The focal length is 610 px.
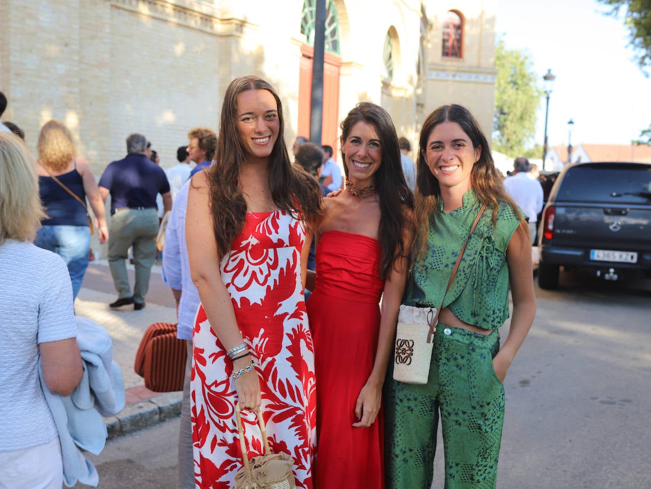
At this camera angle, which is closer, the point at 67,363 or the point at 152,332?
the point at 67,363

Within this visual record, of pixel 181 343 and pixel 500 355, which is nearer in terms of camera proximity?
pixel 500 355

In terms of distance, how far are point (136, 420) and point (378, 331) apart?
8.72 ft

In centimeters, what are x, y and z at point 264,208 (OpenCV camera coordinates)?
(-25, -14, 251)

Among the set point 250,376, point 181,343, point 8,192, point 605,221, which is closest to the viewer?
point 8,192

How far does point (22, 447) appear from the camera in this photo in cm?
194

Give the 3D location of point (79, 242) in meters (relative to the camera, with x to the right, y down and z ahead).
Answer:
(-2.26, -0.02, 5.64)

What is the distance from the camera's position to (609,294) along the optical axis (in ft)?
32.1

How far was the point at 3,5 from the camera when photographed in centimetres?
894

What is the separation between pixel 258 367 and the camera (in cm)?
247

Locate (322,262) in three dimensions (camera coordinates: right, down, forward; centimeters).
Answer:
(-1, 8, 273)

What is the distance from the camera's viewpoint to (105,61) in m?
10.4

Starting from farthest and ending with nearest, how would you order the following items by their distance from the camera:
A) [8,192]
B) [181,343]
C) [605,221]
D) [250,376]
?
[605,221] > [181,343] > [250,376] > [8,192]

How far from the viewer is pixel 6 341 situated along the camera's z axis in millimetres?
1900

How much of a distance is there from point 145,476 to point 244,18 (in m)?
10.8

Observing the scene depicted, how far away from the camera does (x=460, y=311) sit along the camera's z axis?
7.92ft

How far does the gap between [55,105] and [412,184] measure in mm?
8240

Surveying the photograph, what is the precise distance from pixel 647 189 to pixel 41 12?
9474 mm

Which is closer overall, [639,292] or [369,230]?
[369,230]

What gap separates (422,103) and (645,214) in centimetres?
1920

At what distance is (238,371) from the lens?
7.64 feet

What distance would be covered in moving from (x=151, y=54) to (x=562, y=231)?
309 inches

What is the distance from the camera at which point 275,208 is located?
2.53 meters
